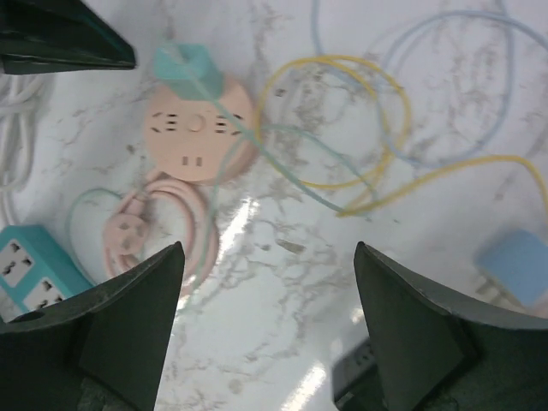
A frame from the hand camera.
Query: If this photo were placed immediately to the left of another photo, would the pink socket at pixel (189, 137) be closer to the join than to this photo's outer edge?
(A) no
(B) yes
Result: A
Query: If a banner gradually covered the image from the bottom up, which of the pink socket or the teal plug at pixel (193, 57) would be hidden first?
(A) the pink socket
(B) the teal plug
Result: A
Query: Which side of the pink socket do I nudge, right or left, so it ends up farther from the middle of the image?
(A) left
(B) right
Result: B
Query: To get closer to the teal plug, which way should the gripper slide sideways in the camera's view, left or right?
(A) right
(B) left
Result: B
Query: Scanning the photo from top to bottom, do you reach the pink socket before the teal plug?
(A) no
(B) yes
Result: A
